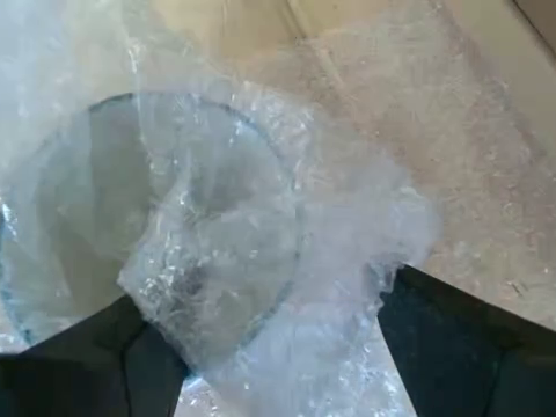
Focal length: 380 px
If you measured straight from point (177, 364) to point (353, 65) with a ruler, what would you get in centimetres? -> 22.0
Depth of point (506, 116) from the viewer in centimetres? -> 23.7
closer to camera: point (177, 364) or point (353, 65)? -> point (177, 364)
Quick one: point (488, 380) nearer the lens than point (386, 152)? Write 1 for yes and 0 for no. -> 1
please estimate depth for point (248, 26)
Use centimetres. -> 25.3
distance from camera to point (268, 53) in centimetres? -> 24.6
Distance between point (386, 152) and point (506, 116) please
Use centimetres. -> 8.1
